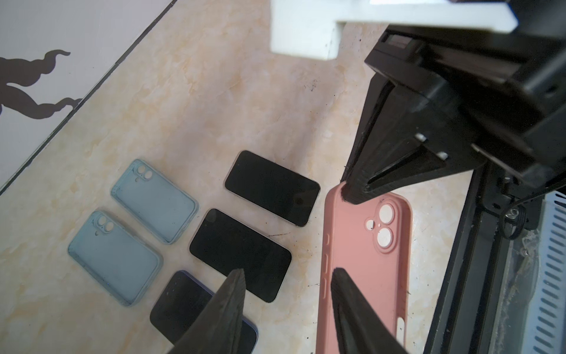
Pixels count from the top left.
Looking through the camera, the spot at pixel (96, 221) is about 0.327 m away.
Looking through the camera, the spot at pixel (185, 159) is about 0.353 m away.
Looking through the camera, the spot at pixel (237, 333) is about 0.085 m away.
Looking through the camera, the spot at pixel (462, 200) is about 0.296 m away.
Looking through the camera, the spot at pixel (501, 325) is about 0.246 m away.
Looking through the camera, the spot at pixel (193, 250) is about 0.295 m away.
